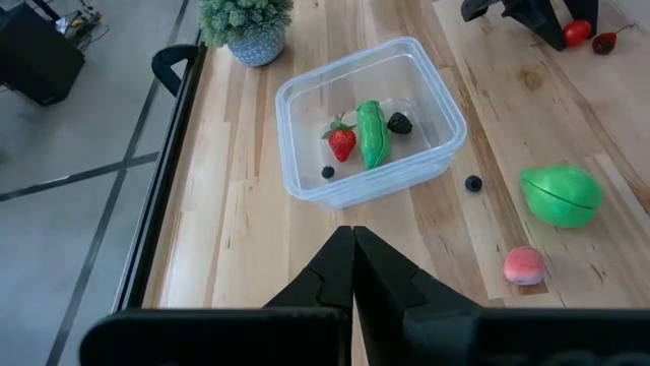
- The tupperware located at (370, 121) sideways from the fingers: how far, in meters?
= 0.035 right
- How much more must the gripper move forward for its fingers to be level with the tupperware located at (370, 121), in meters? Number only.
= 0.266
